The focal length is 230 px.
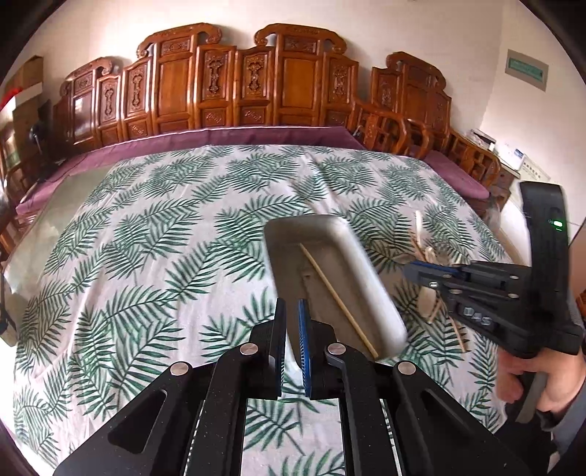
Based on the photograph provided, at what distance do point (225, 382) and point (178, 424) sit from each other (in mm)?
22

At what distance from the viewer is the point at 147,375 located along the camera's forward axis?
0.608 ft

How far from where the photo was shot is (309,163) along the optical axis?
0.549 m

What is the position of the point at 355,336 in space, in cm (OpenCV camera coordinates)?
(7.5, 10.5, 25.0)

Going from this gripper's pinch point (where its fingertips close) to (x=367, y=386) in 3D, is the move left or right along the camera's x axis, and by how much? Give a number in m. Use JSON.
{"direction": "right", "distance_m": 0.024}

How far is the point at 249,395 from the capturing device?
6.7 centimetres

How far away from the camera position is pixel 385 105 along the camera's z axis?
1.126m

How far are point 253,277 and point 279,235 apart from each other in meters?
0.070

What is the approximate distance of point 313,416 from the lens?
0.184 m

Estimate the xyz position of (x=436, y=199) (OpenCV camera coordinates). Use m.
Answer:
(0.397, -0.137, 0.519)

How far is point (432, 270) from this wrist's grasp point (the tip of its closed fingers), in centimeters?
12.9

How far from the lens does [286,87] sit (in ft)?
3.315

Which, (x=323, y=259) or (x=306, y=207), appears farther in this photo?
(x=306, y=207)

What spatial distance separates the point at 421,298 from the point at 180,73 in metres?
1.435

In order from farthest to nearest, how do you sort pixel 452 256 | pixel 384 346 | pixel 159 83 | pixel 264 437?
pixel 159 83 → pixel 452 256 → pixel 384 346 → pixel 264 437

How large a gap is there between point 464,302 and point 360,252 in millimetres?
175

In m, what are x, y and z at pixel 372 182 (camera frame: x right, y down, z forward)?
(0.200, -0.168, 0.523)

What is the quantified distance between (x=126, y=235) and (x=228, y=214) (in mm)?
196

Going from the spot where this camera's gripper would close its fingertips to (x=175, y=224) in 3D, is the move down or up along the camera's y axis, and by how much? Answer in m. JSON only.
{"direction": "up", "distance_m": 0.078}

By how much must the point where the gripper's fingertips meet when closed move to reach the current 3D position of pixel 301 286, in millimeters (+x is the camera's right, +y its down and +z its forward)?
(12, 14, 163)

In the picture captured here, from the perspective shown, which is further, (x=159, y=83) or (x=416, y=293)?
(x=159, y=83)

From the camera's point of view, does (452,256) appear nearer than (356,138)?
Yes

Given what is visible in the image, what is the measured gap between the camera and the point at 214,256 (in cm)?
31.5

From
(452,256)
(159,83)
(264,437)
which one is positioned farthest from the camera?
(159,83)

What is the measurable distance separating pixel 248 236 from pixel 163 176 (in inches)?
12.12

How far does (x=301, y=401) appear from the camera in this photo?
0.194 metres

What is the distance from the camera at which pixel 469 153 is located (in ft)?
3.478
